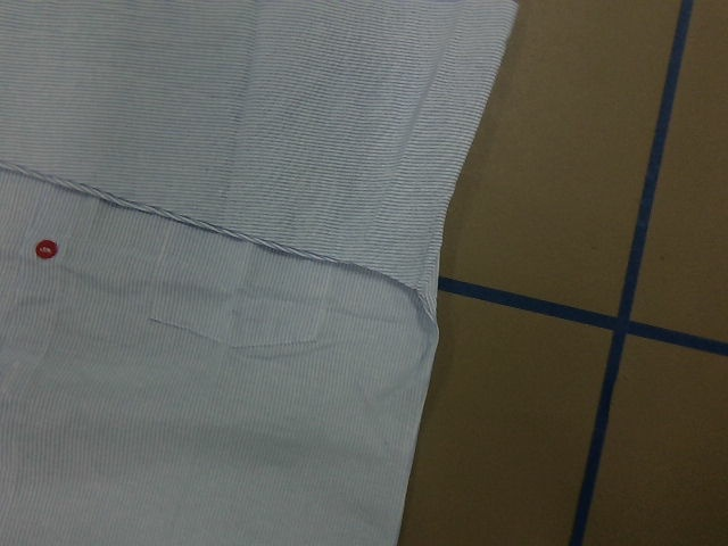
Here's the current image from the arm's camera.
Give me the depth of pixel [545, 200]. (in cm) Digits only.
39.0
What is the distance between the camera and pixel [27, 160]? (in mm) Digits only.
347
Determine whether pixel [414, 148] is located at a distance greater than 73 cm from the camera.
no
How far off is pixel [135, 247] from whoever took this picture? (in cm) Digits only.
35.0
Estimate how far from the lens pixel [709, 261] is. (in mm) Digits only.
401
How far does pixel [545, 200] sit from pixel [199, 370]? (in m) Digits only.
0.273
